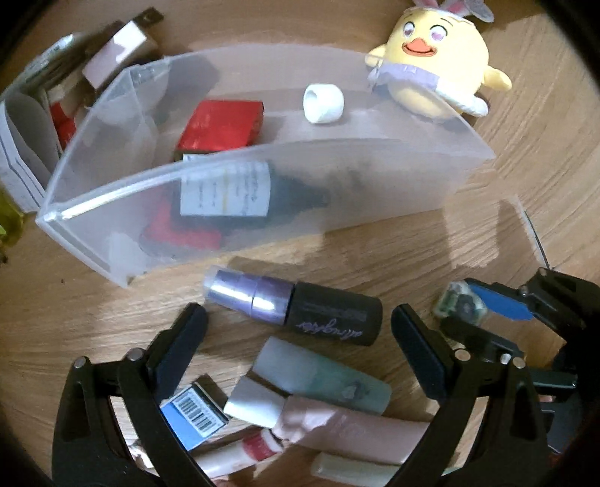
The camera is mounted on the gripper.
With a dark bar growing down from the image's top, would the white tape roll stay uncovered longer than the dark bottle @ (321,311)?
no
Which of the white tape roll or the dark bottle @ (321,311) leaves more empty space between itself and the bottom of the image?
the white tape roll
A list sorted from nearest to farthest from the camera puts the white tape roll before the dark bottle @ (321,311). Is that order wrong or correct?
wrong
